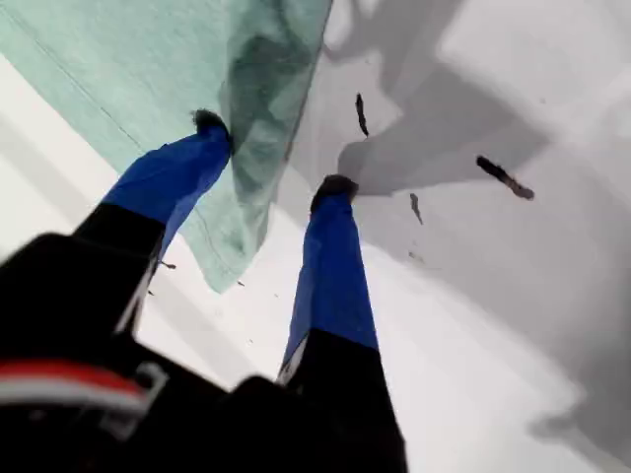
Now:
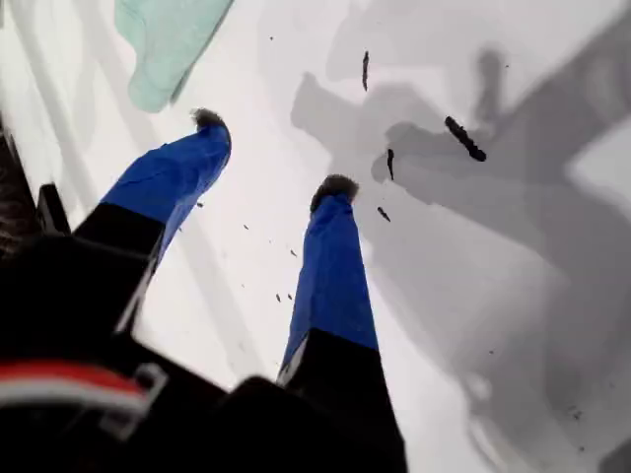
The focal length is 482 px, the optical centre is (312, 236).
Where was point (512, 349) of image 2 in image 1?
[593, 366]
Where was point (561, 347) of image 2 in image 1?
out of view
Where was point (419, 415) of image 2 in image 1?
[500, 436]
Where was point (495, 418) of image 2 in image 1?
[584, 427]
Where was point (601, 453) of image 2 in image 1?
out of view
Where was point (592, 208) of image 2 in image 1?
out of view
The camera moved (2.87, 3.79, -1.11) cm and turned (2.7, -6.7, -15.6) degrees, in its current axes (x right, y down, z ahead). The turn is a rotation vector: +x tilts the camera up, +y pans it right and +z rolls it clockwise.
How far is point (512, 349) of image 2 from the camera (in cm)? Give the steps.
Same point in image 1: (593, 366)
Lens distortion: small
With the camera's turn undone = (593, 366) rotated by (-2.7, 6.7, 15.6) degrees = (625, 488)
Shift in y = 488 - 349 = 139 px
Pixels from centre = 488 - 236 = 252 px
Depth = (focal length × move down - pixels from centre × move ahead) / shift = (482 × 3.79 - 252 × (-1.11)) / 139 = (1826.78 - (-279.72)) / 139 = 2106.5 / 139 = 15.2 cm
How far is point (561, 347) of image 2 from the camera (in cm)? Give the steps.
Same point in image 1: out of view, so can't triangulate
Depth ≈ 14.2 cm
